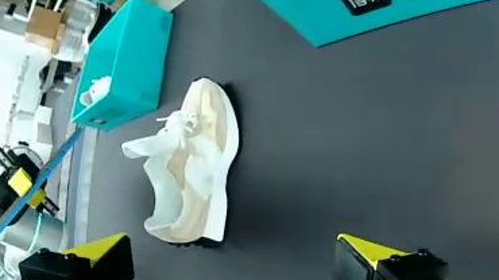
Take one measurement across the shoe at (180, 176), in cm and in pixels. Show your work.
Physical span ≈ 21.1 cm
Endpoints: (180, 109), (180, 242)
Span in the image = 242 - 109 = 133 px
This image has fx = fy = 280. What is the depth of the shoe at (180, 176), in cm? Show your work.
Distance from the camera = focal length * physical span / span in the image = 280 * 21.1 / 133 = 44.4 cm
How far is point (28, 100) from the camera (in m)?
3.85
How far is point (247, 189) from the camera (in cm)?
43.7
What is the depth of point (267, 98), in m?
0.45
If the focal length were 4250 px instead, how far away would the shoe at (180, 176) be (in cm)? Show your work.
Distance from the camera = focal length * physical span / span in the image = 4250 * 21.1 / 133 = 674.2 cm
